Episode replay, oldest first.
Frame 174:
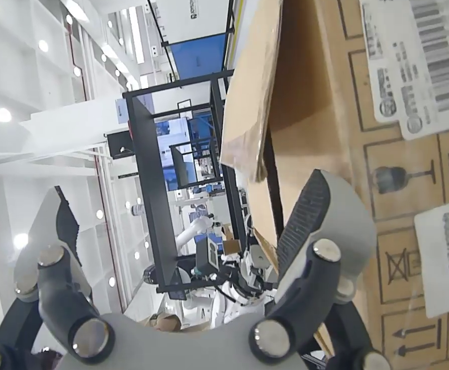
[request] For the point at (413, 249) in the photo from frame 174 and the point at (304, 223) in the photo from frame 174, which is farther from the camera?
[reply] the point at (413, 249) in the photo from frame 174
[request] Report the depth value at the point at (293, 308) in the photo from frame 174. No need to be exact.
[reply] ~3 inches
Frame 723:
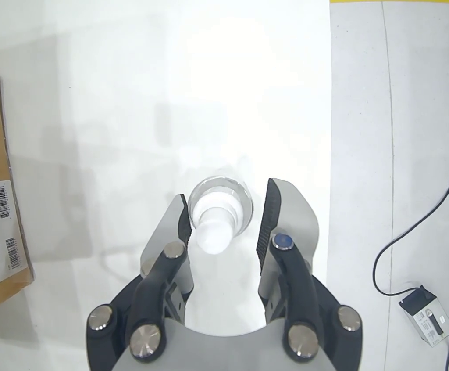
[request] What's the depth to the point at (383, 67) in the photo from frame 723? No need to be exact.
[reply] ~28 inches
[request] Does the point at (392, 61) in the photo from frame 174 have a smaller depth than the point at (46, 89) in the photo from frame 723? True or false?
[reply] true
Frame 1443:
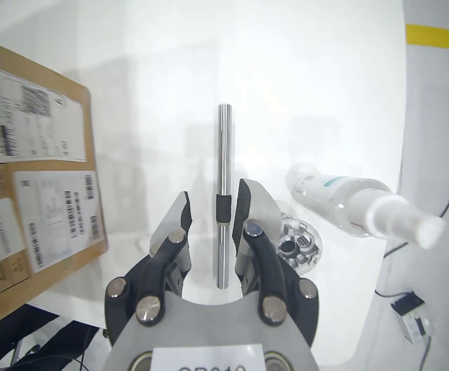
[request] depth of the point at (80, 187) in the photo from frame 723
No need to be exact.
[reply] ~9 inches
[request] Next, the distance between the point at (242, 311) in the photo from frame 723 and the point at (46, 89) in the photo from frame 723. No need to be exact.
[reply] ~12 inches
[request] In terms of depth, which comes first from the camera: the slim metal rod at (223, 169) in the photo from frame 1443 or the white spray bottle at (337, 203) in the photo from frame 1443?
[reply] the white spray bottle
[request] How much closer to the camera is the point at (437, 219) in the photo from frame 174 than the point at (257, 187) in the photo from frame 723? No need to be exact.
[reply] 4 inches
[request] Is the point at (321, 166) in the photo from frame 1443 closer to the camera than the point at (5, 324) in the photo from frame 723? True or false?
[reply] true
